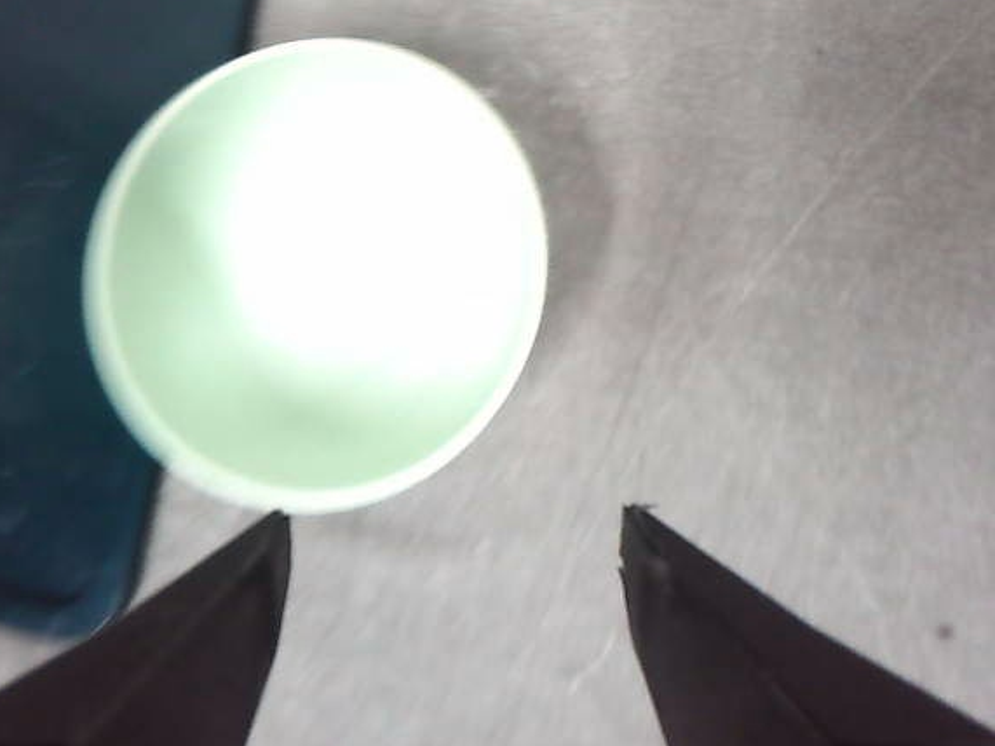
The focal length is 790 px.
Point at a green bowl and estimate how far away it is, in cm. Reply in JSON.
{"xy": [316, 255], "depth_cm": 29.0}
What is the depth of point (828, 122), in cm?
26.7
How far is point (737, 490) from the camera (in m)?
0.262
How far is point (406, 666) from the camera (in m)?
0.273
